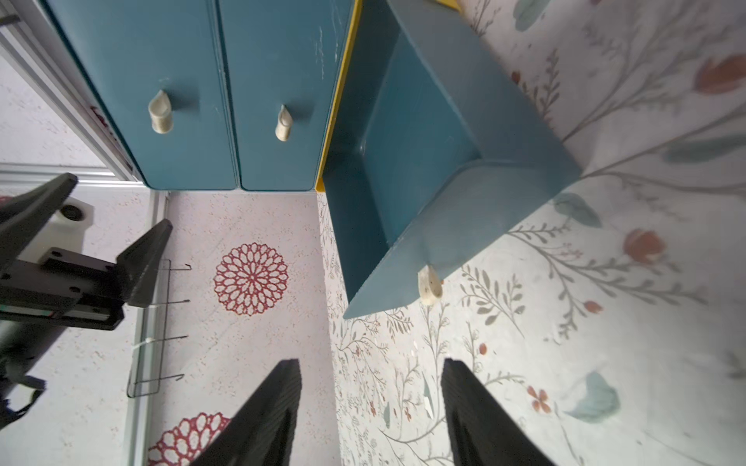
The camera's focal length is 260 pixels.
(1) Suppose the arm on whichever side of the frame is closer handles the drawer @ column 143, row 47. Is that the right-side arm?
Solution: no
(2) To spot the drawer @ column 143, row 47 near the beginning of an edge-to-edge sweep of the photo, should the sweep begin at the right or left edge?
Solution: left
